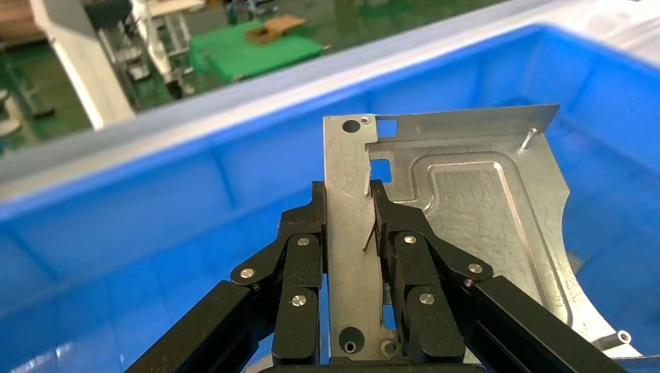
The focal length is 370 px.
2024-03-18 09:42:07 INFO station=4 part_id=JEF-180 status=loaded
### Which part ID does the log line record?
The log line records the part ID JEF-180.

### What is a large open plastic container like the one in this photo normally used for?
Storing and carrying parts

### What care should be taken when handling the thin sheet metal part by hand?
Wear gloves and hold it gently, since its edges may be sharp and it could bend.

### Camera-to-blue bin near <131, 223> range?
approx. 0.253 metres

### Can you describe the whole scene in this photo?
A black gripper with two jaws is at a stamped grey metal part, with a large blue plastic container around it. In the blurry background there is a green floor with some furniture or equipment and a bright green surface with a brown item on it.

